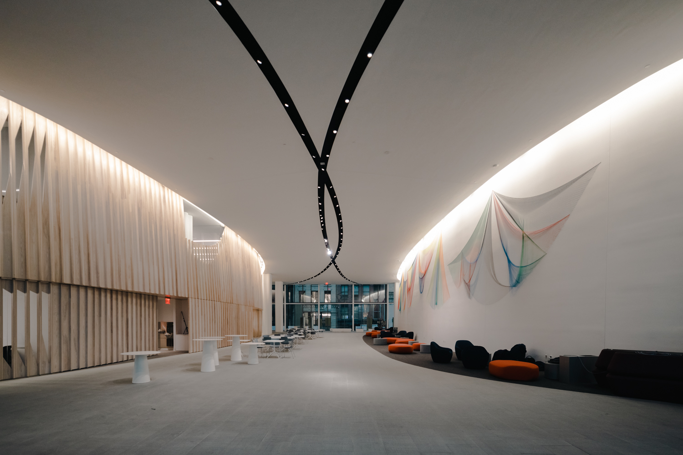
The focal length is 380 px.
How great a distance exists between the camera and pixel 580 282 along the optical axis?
734 cm

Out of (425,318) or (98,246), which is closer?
(98,246)

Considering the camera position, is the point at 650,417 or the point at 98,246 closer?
the point at 650,417

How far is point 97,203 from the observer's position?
29.7 ft

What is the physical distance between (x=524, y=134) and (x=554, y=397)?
16.3 feet

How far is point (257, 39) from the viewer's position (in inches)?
193

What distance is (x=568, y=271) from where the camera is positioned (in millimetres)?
7668

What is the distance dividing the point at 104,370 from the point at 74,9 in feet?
25.1

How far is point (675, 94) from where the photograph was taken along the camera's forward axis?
588 centimetres

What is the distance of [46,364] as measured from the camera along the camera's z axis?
7871mm

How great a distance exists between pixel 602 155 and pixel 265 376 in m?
7.92

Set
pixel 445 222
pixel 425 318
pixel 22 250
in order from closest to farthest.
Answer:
pixel 22 250 → pixel 445 222 → pixel 425 318

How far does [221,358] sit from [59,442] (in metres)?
7.85

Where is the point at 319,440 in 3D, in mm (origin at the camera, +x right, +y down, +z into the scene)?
(-222, 2146, 3773)

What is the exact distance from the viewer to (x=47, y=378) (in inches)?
292

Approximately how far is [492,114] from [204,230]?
14291mm

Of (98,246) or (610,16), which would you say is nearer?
(610,16)

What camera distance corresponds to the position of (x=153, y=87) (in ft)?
19.2

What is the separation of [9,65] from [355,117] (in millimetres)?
5208

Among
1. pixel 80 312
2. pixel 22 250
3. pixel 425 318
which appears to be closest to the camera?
pixel 22 250

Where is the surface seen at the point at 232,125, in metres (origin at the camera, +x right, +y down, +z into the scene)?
(-2.05, -1.93, 7.09)

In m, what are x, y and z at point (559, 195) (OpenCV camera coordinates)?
(4.70, -0.68, 8.09)

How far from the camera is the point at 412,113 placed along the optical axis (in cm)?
679
